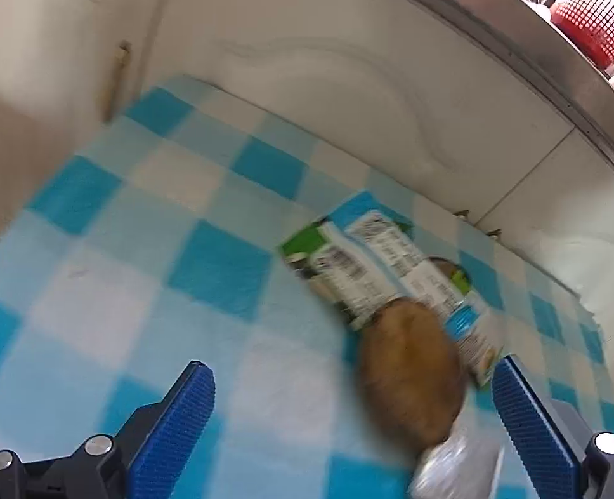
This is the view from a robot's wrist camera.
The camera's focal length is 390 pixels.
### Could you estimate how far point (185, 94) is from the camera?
31.7 centimeters

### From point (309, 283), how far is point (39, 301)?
16.3 centimeters

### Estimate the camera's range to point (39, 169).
46.4 centimeters

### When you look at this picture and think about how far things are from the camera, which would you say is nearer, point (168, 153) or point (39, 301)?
point (39, 301)

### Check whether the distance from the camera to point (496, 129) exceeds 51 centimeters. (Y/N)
N

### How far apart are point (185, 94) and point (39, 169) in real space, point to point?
32.2 centimeters

